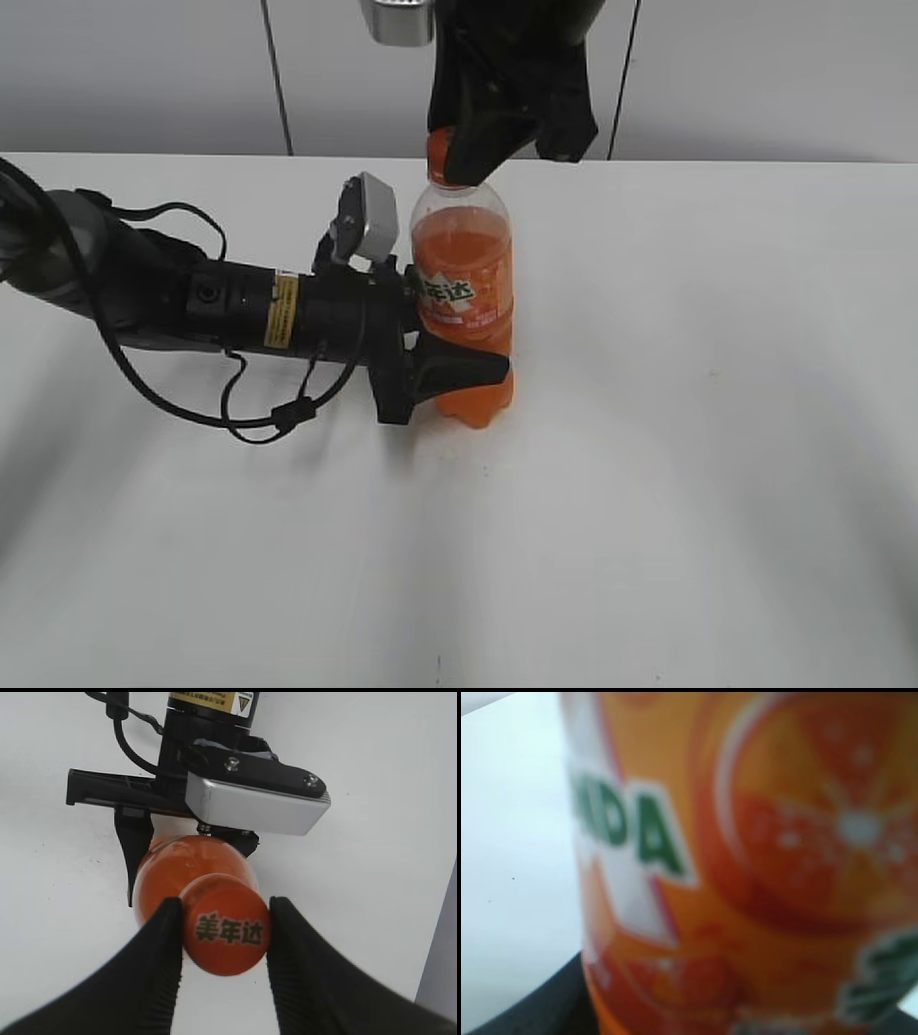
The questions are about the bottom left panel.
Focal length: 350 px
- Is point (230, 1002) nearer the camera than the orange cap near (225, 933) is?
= nope
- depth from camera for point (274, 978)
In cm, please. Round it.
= 11
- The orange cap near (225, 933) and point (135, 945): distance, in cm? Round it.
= 3
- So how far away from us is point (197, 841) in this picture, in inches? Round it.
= 7
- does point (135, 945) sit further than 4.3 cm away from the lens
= yep
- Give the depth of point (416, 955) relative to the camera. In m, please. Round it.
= 0.42
